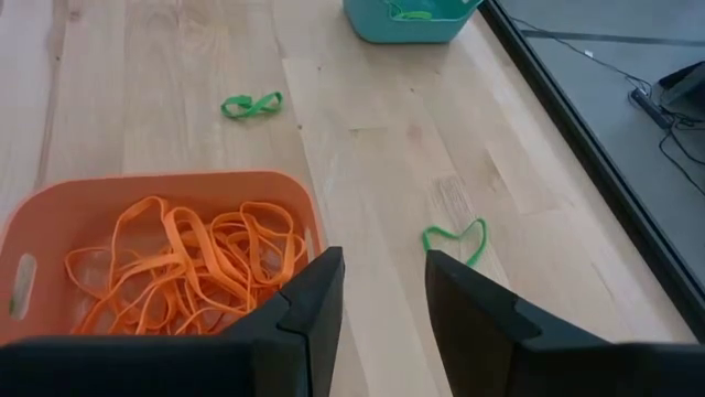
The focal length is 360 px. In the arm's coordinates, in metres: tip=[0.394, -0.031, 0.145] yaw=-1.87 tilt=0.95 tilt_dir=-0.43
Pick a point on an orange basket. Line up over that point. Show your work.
Orange basket: pixel (64, 218)
Where the gripper would land: (329, 351)
Gap right in the image ≈ -0.160 m
Gap up in the image ≈ 0.056 m
Image right, in the arm's axes = (cos(yaw), sin(yaw)) = (cos(-1.87), sin(-1.87)) = (-0.295, -0.956)
Image up, in the arm's axes = (-sin(yaw), cos(yaw)) = (0.956, -0.295)
Move = gap right × image right + gap up × image up = -0.160 × (-0.295, -0.956) + 0.056 × (0.956, -0.295) = (0.101, 0.136) m
Target = tip + move = (0.394, -0.031) + (0.101, 0.136) = (0.495, 0.105) m
Distance to move = √(0.101² + 0.136²) = 0.169 m
Already lined up (within 0.02 m)? 0.169 ≥ 0.02, so no
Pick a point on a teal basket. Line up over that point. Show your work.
Teal basket: pixel (388, 21)
Where the gripper would land: (329, 351)
Gap right in the image ≈ 0.047 m
Gap up in the image ≈ 0.324 m
Image right, in the arm's axes = (cos(yaw), sin(yaw)) = (cos(-1.87), sin(-1.87)) = (-0.295, -0.956)
Image up, in the arm's axes = (-sin(yaw), cos(yaw)) = (0.956, -0.295)
Move = gap right × image right + gap up × image up = 0.047 × (-0.295, -0.956) + 0.324 × (0.956, -0.295) = (0.296, -0.141) m
Target = tip + move = (0.394, -0.031) + (0.296, -0.141) = (0.690, -0.172) m
Distance to move = √(0.296² + (-0.141)²) = 0.328 m
Already lined up (within 0.02 m)? 0.328 ≥ 0.02, so no
